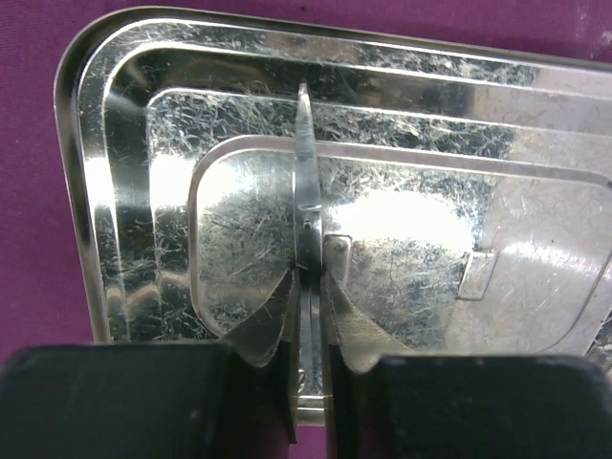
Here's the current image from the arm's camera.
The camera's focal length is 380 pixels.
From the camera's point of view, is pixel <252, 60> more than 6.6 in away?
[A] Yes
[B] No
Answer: [B]
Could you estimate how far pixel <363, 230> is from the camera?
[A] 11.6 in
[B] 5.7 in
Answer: [B]
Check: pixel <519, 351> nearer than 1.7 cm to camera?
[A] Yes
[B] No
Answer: [B]
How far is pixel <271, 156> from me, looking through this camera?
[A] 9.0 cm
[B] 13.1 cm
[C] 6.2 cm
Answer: [B]
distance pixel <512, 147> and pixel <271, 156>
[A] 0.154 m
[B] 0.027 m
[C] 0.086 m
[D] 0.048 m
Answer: [C]
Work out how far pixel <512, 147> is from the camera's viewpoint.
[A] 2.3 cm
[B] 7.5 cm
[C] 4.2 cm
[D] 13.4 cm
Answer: [D]
